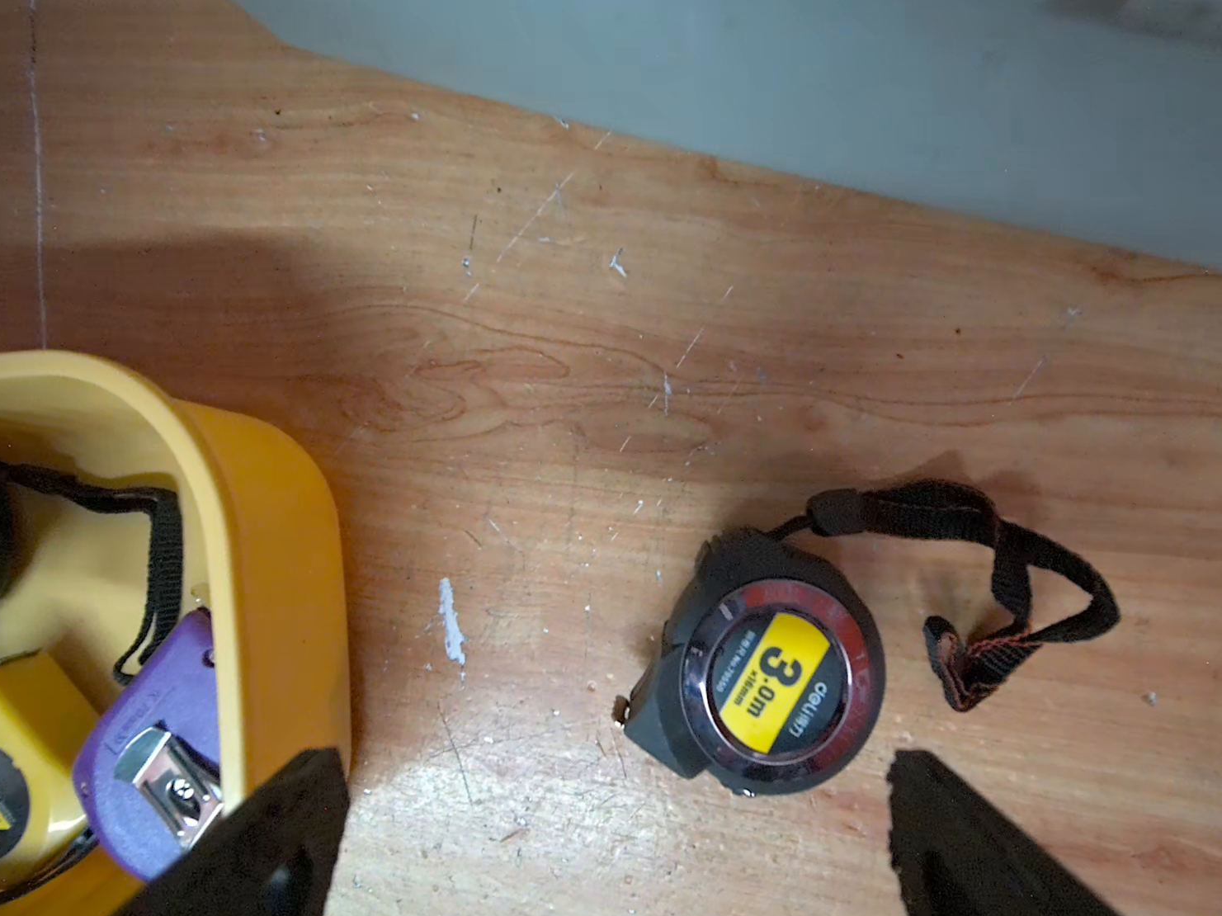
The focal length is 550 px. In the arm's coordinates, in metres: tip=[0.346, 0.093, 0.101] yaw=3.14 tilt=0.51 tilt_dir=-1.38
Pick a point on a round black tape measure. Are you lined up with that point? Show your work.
Round black tape measure: pixel (774, 689)
Spot straight below the gripper: (649, 681)
Error right in the image ≈ 0.032 m
Error up in the image ≈ -0.001 m
Image right, in the arm's axes = (cos(yaw), sin(yaw)) = (cos(3.14), sin(3.14)) = (-1.000, 0.002)
Image up, in the arm's axes = (-sin(yaw), cos(yaw)) = (-0.002, -1.000)
Move = error right * image right + error up * image up = 0.032 * (-1.000, 0.002) + (-0.001) * (-0.002, -1.000) = (-0.032, 0.001) m
Target = tip + move = (0.346, 0.093) + (-0.032, 0.001) = (0.314, 0.094) m
Length of the move = sqrt((-0.032)^2 + 0.001^2) = 0.032 m
Lined up (within 0.02 m)? 0.032 >= 0.02, so no
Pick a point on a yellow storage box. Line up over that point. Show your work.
Yellow storage box: pixel (271, 535)
Spot straight below the gripper: (649, 681)
Error right in the image ≈ -0.102 m
Error up in the image ≈ 0.036 m
Image right, in the arm's axes = (cos(yaw), sin(yaw)) = (cos(3.14), sin(3.14)) = (-1.000, 0.002)
Image up, in the arm's axes = (-sin(yaw), cos(yaw)) = (-0.002, -1.000)
Move = error right * image right + error up * image up = -0.102 * (-1.000, 0.002) + 0.036 * (-0.002, -1.000) = (0.102, -0.036) m
Target = tip + move = (0.346, 0.093) + (0.102, -0.036) = (0.448, 0.057) m
Length of the move = sqrt(0.102^2 + (-0.036)^2) = 0.108 m
Lined up to begin with (within 0.02 m)? 0.108 >= 0.02, so no
